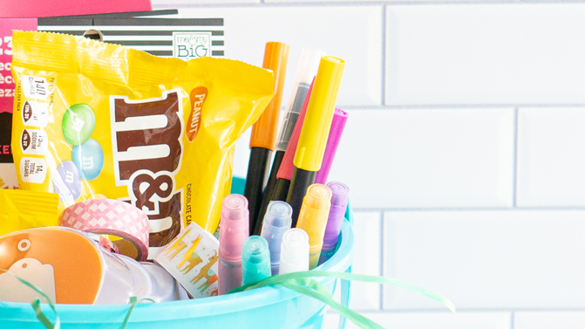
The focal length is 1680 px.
How far into the scene is the pink marker seen at (x=233, y=242), counting from the camera in m? Round it. Digits only.
=> 0.62
Which of pixel (x=496, y=231) or the marker seen at (x=265, y=124) is the shorter distance from the camera?
=> marker seen at (x=265, y=124)
How far is the peanut m&m's package seen at (x=131, y=127) from where the picture was taken in m? Round it. Digits only.
=> 0.69
